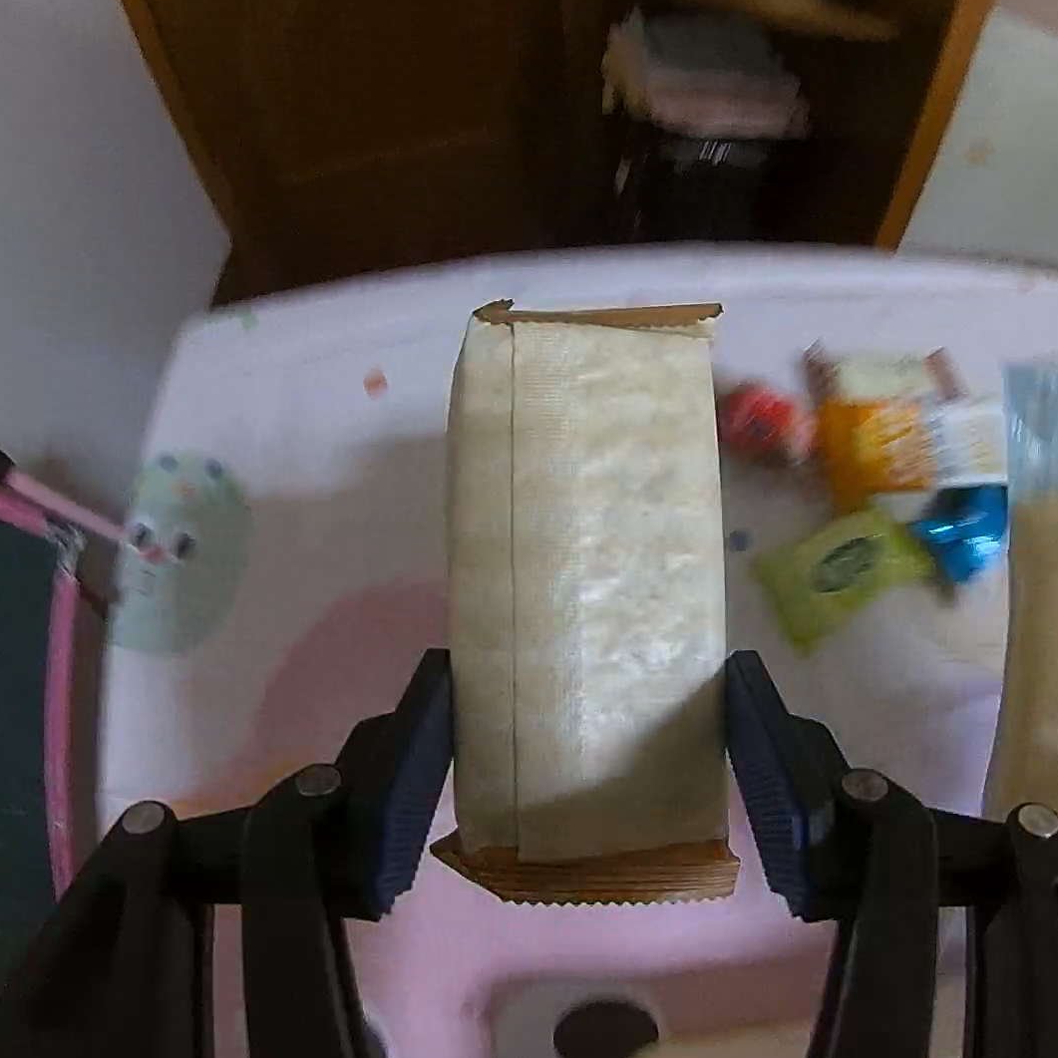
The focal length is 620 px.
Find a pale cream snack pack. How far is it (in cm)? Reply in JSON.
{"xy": [586, 552], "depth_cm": 11.5}
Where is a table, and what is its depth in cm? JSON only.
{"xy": [286, 394], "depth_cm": 30.6}
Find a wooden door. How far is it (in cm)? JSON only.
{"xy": [346, 35], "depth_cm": 87.3}
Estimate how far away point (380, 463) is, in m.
0.286
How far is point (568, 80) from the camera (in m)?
1.036
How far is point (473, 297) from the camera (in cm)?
33.0
